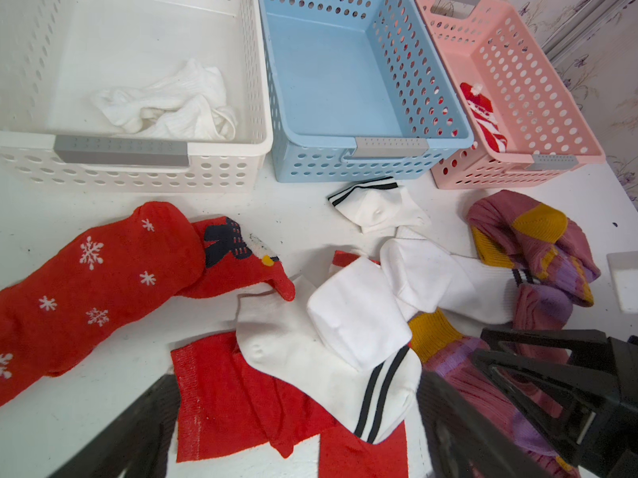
> Lateral offset, tool tip to the white sock at (282, 347) in m?
0.015 to the left
> What's the z-distance of the white sock at (282, 347) from the camera in m?
0.226
